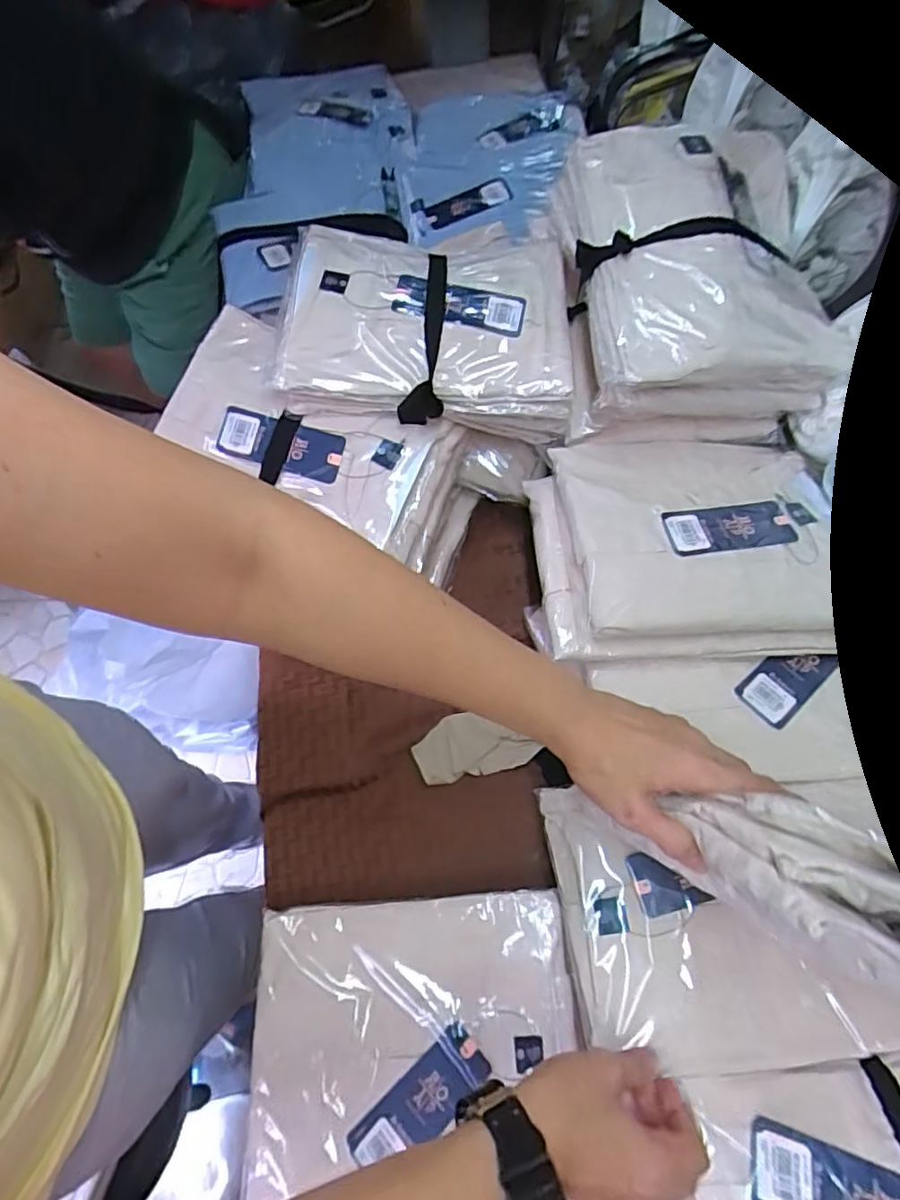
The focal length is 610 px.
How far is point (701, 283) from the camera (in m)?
0.521
